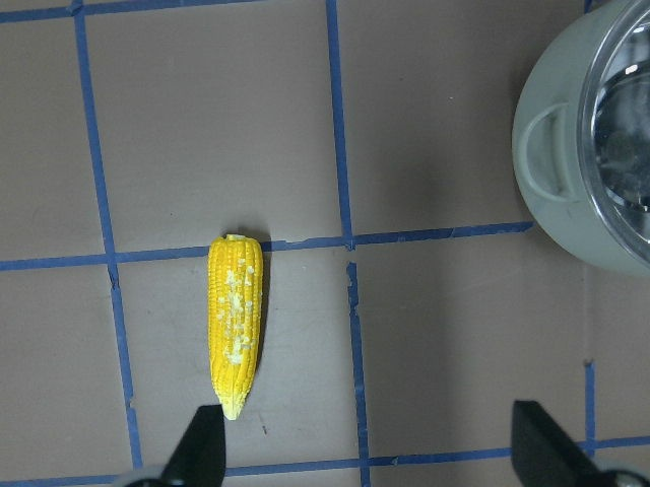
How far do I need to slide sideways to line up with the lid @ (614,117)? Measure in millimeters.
238 mm right
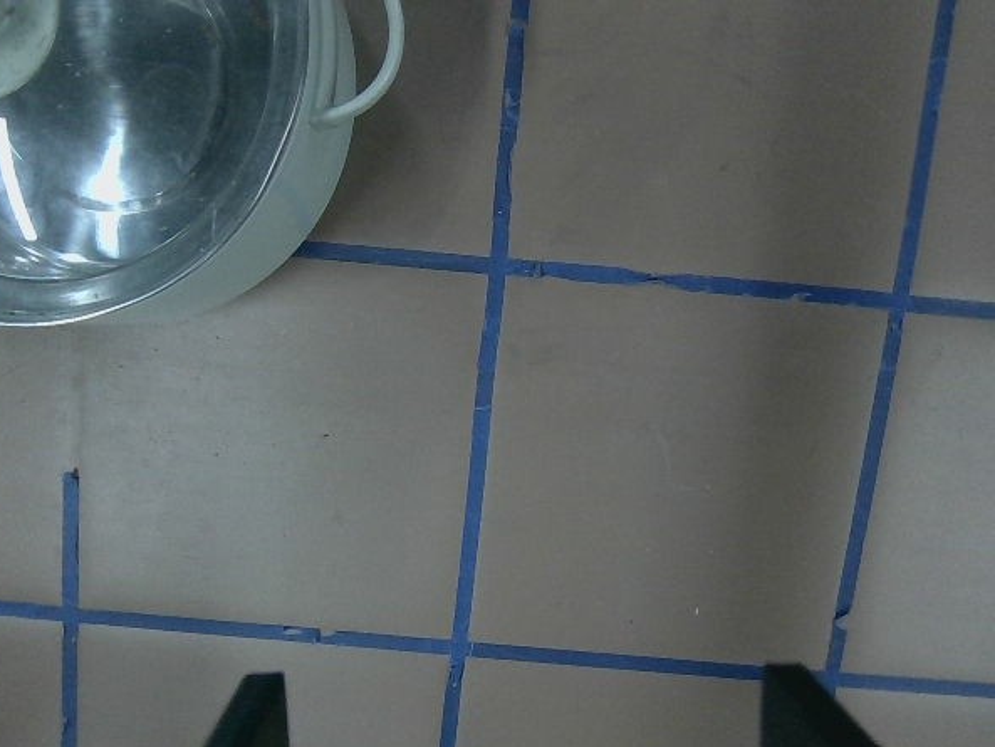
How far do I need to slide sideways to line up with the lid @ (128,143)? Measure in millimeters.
186 mm left
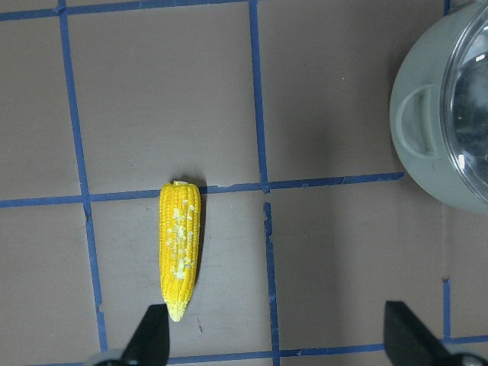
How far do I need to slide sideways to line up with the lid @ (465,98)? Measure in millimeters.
242 mm right
